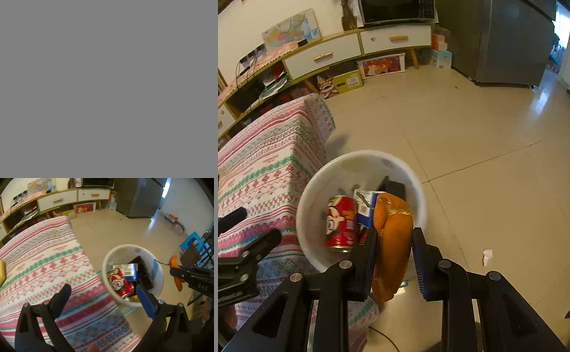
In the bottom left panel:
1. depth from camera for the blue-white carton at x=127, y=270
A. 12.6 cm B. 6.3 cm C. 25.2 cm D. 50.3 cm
C
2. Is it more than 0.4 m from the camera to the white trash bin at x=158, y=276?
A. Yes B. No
B
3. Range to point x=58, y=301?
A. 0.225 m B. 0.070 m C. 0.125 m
B
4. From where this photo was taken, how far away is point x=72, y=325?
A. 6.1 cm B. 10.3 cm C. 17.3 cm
B
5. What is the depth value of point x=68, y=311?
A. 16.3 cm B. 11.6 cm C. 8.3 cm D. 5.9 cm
B
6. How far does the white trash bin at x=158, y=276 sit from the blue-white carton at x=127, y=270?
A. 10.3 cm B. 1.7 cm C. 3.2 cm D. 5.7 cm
A
